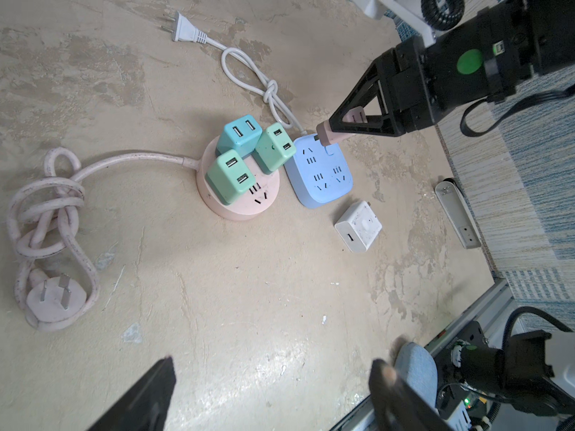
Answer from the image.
- Which of the spot at (x=408, y=191) and the spot at (x=50, y=265) is the camera farther from?
= spot at (x=408, y=191)
- How far back is the spot at (x=520, y=180) relative to the spot at (x=364, y=219), as seen by the camera? [mm] Leave out the unit.
= 207
- Given the spot at (x=55, y=377) and the worktop at (x=239, y=298), return the one farther from the camera.
= worktop at (x=239, y=298)
- Along the viewing direction, how far away is the round pink strip at (x=239, y=208)? [mm] Leave out the unit.
= 274
- Please identify which of the spot at (x=179, y=154) and the spot at (x=356, y=248) is nearest the camera.
= spot at (x=179, y=154)
- In three-dimensional space, how far apart are the round pink strip at (x=239, y=208) and the spot at (x=179, y=154)? [mm] Leave out the unit.
= 96
